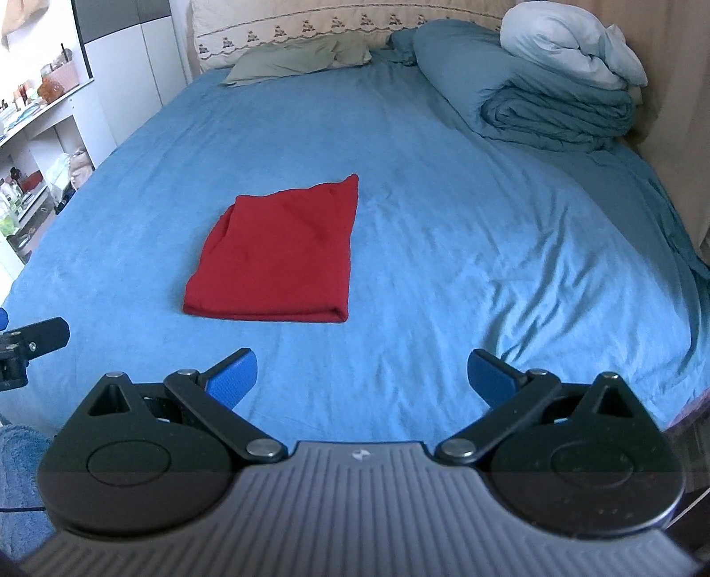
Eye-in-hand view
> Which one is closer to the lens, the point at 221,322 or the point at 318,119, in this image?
The point at 221,322.
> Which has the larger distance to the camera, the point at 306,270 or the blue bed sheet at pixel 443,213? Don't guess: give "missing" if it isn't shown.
The blue bed sheet at pixel 443,213.
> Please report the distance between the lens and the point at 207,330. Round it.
0.39 metres.
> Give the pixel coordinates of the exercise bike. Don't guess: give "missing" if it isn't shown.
missing
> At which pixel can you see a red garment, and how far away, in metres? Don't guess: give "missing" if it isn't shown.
279,262, 0.43 metres
